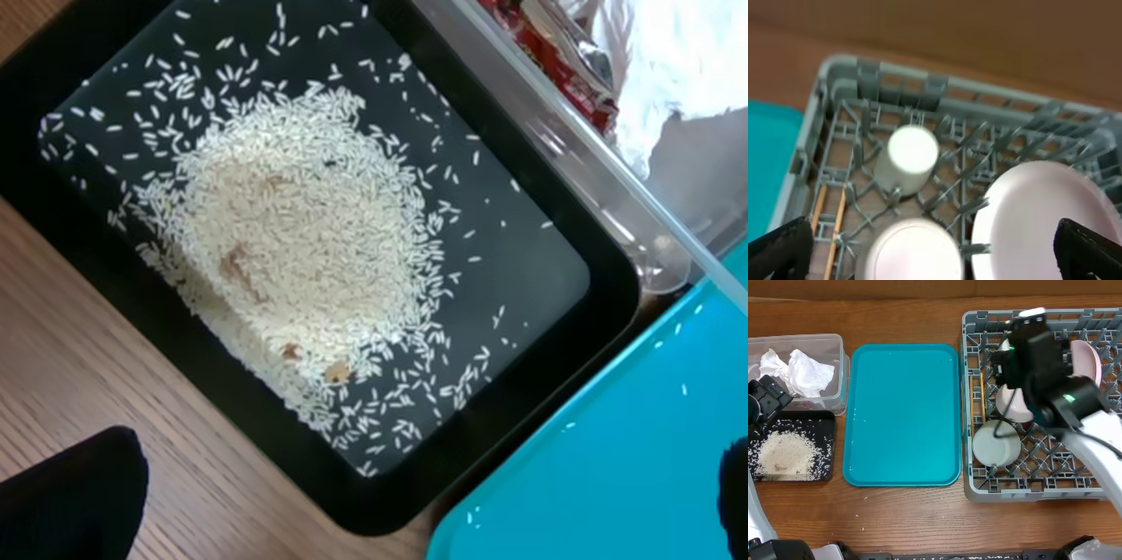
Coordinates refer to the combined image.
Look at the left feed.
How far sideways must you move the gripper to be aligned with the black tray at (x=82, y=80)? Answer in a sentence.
The horizontal offset in the image from the tool tip to the black tray at (x=82, y=80) is 17.1 cm to the left.
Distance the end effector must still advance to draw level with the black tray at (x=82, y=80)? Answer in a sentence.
Counting only the direction the gripper points, the black tray at (x=82, y=80) is ahead of the jaw tips by 22.4 cm.
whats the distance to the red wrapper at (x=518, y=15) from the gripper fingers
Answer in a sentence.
From the end effector fingertips to the red wrapper at (x=518, y=15) it is 21.5 cm.
